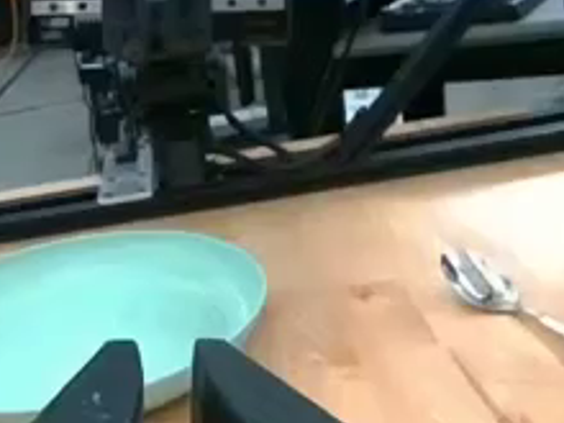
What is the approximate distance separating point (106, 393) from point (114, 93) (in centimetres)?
69.2

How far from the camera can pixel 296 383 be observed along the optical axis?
0.46 metres

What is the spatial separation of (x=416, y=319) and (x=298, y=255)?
13.5 centimetres

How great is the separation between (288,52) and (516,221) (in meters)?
0.52

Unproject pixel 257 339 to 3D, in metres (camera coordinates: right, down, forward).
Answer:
(-0.017, 0.078, 0.511)

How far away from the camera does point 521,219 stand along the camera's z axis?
64.3 centimetres

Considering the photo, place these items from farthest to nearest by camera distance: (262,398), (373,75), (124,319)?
1. (373,75)
2. (124,319)
3. (262,398)

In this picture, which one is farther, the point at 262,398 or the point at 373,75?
the point at 373,75

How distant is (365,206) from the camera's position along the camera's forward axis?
706 millimetres

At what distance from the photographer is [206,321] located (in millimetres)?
521

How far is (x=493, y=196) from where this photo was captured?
0.69m

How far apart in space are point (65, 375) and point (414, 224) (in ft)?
0.97

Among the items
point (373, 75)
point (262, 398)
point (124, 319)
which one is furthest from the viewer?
point (373, 75)

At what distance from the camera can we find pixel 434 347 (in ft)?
1.58

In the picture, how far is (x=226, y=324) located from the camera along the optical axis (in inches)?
19.74

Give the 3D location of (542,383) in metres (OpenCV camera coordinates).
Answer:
(0.122, 0.084, 0.440)

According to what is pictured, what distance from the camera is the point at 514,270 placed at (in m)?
0.56

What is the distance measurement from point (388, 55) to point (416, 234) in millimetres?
448

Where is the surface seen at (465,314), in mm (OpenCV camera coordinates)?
(102, 60, 516)

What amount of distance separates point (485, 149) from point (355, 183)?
0.373 feet

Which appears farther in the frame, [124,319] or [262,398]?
[124,319]

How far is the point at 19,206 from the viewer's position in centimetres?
77.7

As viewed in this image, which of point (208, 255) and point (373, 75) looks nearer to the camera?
point (208, 255)
